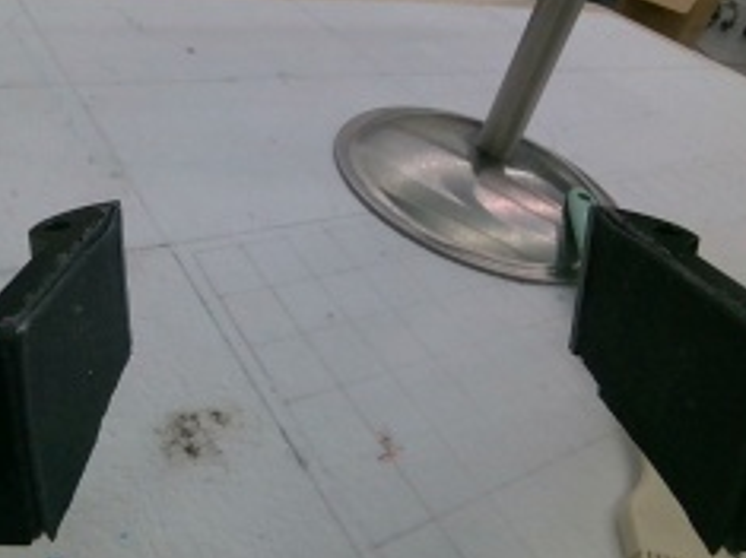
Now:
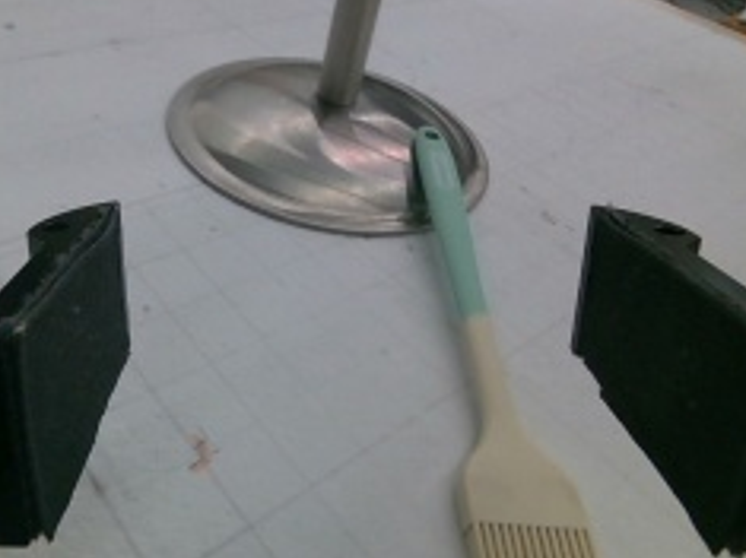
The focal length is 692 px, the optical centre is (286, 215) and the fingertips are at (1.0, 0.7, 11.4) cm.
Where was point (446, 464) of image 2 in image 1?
[608, 496]
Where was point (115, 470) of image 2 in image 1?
[315, 449]
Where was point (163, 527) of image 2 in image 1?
[359, 505]
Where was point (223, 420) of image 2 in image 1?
[404, 422]
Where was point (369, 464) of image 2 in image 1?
[537, 483]
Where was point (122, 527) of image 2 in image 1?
[324, 498]
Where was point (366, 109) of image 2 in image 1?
[517, 165]
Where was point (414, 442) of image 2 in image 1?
[576, 471]
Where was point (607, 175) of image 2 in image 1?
out of view
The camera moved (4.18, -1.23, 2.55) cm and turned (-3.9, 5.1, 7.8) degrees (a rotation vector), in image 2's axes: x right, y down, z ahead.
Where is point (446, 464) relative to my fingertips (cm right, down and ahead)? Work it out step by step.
Same point in image 1: (608, 496)
Lens distortion: small
Without the rotation = (608, 496) rotated by (3.9, -5.1, -7.8) degrees = (559, 394)
Shift in x = 559 − 446 = 113 px
Pixels from centre = 559 − 286 = 273 px
Depth = (focal length × move right − pixels from centre × move ahead) / shift = (692 × 4.18 − 273 × 2.55) / 113 = (2892.56 − 696.15) / 113 = 2196.41 / 113 = 19.4 cm
Right of the camera = (x − centre x) × depth / focal length = (446 − 286) × 19.4 / 692 = 4.5 cm
Down from the camera = (y − centre y) × depth / focal length = (464 − 215) × 19.4 / 692 = 7.0 cm
Offset = (right, down, depth) − fingertips = (4.5, 7.0, 19.4) − (1.0, 0.7, 11.4) = (3.5, 6.3, 8.0) cm
Is that point where the fingertips would close? no
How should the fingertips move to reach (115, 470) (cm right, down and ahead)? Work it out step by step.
Same point in image 1: (315, 449)
Lens distortion: small
Without the rotation = (315, 449) rotated by (3.9, -5.1, -7.8) degrees = (281, 396)
Shift in x = 281 − 115 = 166 px
Pixels from centre = 281 − 286 = -5 px
Depth = (focal length × move right − pixels from centre × move ahead) / shift = (692 × 4.18 − (-5) × 2.55) / 166 = (2892.56 − (-12.75)) / 166 = 2905.31 / 166 = 17.5 cm
Right of the camera = (x − centre x) × depth / focal length = (115 − 286) × 17.5 / 692 = -4.3 cm
Down from the camera = (y − centre y) × depth / focal length = (470 − 215) × 17.5 / 692 = 6.4 cm
Offset = (right, down, depth) − fingertips = (-4.3, 6.4, 17.5) − (1.0, 0.7, 11.4) = (-5.3, 5.7, 6.1) cm
Is that point where the fingertips would close? no
